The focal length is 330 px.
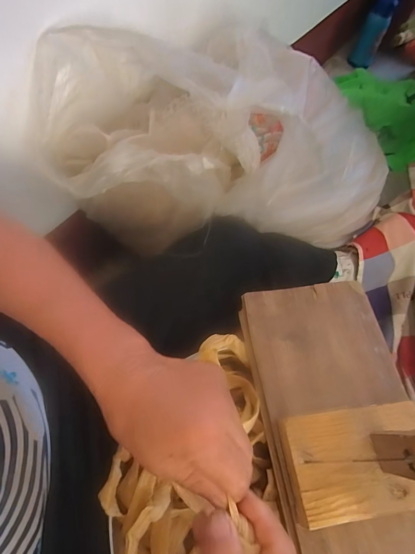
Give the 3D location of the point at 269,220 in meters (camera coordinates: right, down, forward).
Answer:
(0.094, -0.086, 0.497)

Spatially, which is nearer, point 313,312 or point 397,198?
point 313,312

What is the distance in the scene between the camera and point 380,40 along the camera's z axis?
1.10m

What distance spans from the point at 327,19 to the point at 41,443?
1.21 meters

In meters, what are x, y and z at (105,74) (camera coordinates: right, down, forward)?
(-0.137, -0.270, 0.428)

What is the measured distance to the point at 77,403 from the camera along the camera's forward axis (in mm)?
446

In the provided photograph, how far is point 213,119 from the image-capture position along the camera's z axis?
363 mm

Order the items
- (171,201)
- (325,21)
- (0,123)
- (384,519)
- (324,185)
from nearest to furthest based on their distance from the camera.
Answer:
(384,519) < (0,123) < (171,201) < (324,185) < (325,21)

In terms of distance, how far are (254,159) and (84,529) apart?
1.604 ft

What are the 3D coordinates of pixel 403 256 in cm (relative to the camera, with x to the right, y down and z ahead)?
(40.5, -4.2, 68.1)

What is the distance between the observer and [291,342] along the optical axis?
1.244 ft

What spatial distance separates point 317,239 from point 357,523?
450mm

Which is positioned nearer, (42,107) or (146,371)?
(146,371)

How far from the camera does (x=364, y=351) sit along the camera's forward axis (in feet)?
1.25

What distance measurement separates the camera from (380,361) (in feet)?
1.24

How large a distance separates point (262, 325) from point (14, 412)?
0.26 m

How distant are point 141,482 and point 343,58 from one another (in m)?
1.48

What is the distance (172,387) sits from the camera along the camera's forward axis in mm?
218

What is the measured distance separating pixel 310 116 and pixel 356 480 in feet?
1.61

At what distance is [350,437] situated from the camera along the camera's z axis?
12.48 inches

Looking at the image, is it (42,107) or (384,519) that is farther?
(42,107)

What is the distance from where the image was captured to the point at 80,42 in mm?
367

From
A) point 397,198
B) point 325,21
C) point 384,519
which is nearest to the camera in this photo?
point 384,519
